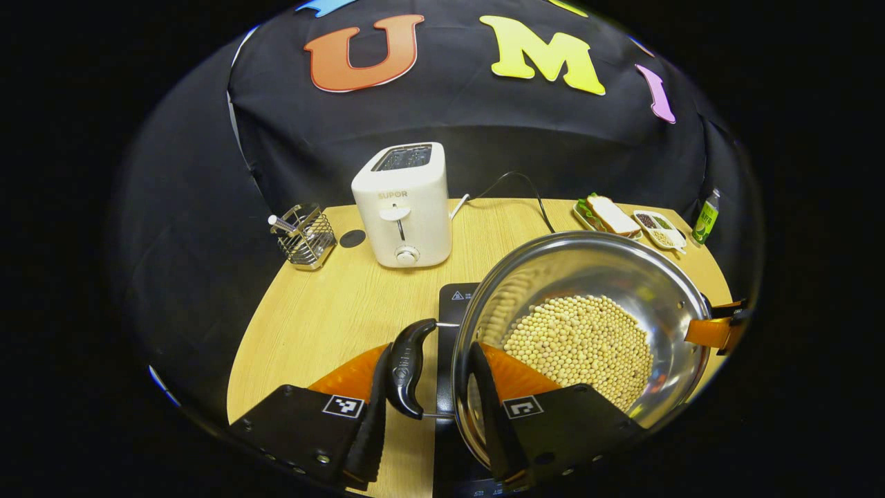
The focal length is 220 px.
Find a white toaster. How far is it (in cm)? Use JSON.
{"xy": [401, 187], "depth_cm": 22.9}
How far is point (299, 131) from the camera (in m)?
0.384
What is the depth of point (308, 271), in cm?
32.8
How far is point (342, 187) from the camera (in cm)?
51.6
